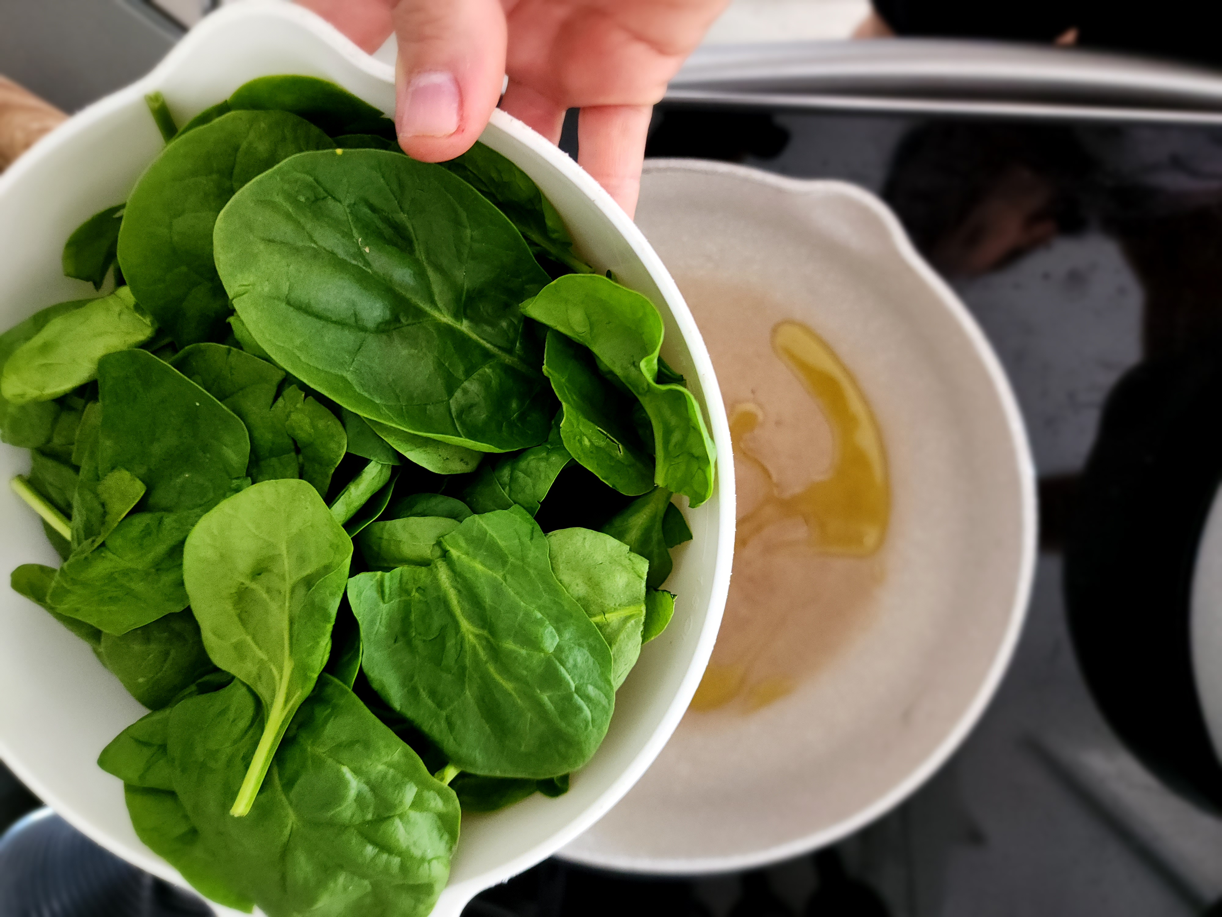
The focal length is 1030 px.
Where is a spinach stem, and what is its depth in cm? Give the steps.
Location: (264, 752)
Edges: (239, 817), (287, 673)
Span in pixels = sqrt((287 - 239)**2 + (817 - 673)**2) = 152 px
Real span ~ 3.2 cm
Distance = focal length * real span / span in pixels = 1030 * 3.2 / 152 = 21.7 cm
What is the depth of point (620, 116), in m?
0.305
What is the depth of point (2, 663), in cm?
22.5
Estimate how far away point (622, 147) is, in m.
0.303
